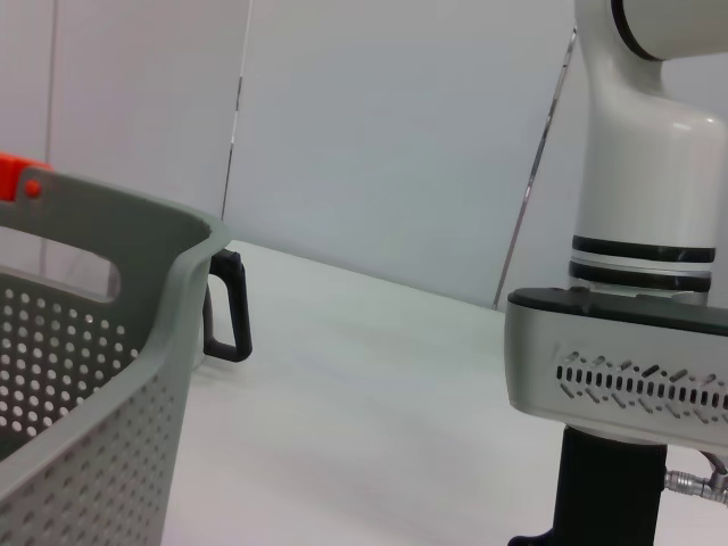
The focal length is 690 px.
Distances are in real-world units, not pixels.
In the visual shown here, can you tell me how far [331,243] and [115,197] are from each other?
56.6cm

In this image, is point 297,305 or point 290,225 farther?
point 290,225

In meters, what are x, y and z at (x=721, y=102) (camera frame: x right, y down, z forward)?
(0.409, -0.196, 0.785)

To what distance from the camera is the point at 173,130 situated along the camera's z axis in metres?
0.74

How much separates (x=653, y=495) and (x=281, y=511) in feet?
0.76

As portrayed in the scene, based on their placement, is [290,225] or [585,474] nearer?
[585,474]

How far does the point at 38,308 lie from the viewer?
38.5 cm

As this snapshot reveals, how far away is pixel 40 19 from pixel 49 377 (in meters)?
0.27

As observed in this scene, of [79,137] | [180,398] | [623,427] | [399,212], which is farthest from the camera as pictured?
[399,212]

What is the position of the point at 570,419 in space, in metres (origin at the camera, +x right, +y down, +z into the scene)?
(0.088, 0.059, 0.288)

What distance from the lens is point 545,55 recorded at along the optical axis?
802 millimetres

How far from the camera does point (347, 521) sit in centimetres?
44.6

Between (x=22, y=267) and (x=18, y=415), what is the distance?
0.596 feet

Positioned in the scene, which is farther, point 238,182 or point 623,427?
point 238,182

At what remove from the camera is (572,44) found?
31.27 inches

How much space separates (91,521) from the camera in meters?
0.26

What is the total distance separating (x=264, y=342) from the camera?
2.167 ft

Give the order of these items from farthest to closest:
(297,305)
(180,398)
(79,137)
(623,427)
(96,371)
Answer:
(297,305) > (79,137) > (96,371) > (180,398) > (623,427)

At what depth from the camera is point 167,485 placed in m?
0.34

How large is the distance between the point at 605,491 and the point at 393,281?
0.62m

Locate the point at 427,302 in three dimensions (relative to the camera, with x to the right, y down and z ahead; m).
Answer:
(0.087, 0.031, 0.857)

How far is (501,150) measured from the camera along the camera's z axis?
2.763 ft

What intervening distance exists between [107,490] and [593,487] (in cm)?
20.1
